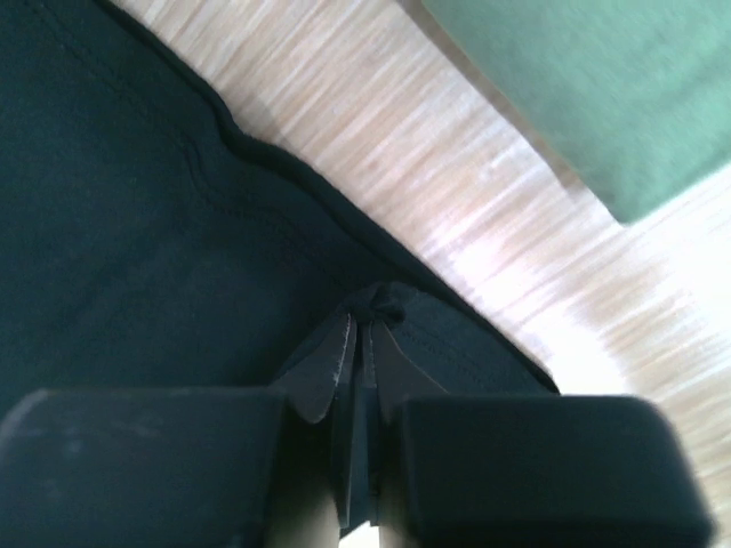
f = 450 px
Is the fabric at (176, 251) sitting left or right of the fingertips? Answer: Left
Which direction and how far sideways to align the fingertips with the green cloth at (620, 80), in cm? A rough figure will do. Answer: 7cm right
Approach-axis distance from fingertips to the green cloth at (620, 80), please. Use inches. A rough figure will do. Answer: Approx. 1in
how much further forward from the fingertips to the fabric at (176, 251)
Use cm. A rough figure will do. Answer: Approx. 3cm
